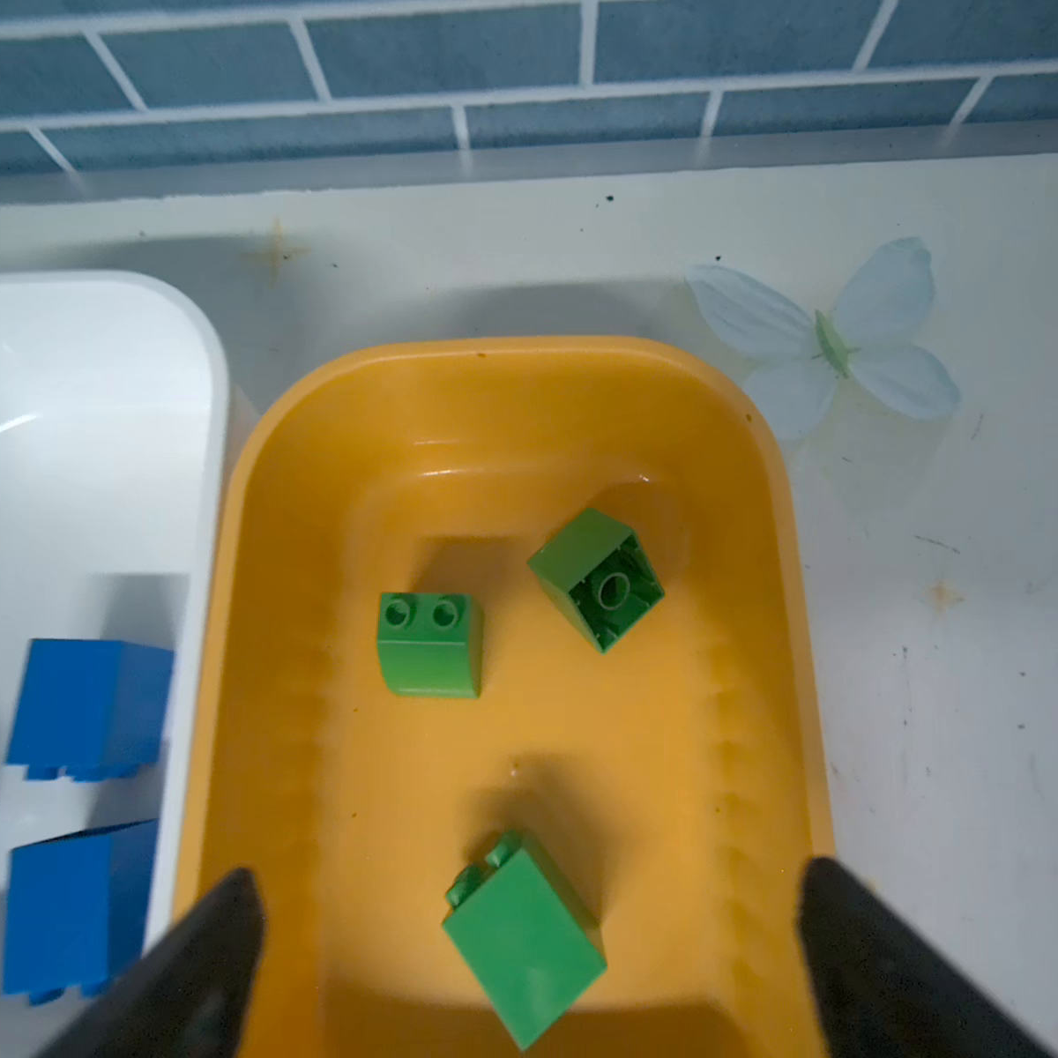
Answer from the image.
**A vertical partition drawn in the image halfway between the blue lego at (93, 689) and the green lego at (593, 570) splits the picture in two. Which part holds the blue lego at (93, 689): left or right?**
left

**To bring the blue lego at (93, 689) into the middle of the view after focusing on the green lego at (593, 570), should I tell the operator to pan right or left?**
left

